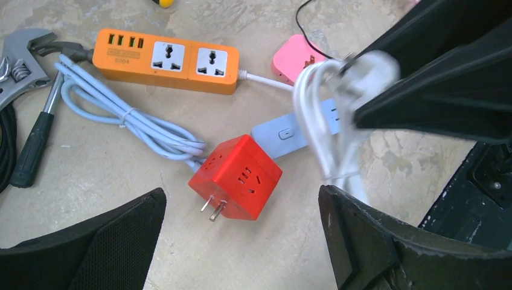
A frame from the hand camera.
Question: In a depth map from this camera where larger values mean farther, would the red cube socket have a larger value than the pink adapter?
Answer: no

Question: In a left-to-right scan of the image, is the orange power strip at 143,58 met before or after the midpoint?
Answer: before

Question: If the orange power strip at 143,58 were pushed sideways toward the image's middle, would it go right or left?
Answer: right

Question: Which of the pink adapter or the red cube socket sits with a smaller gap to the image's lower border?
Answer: the red cube socket

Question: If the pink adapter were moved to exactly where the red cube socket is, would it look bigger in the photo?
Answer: yes

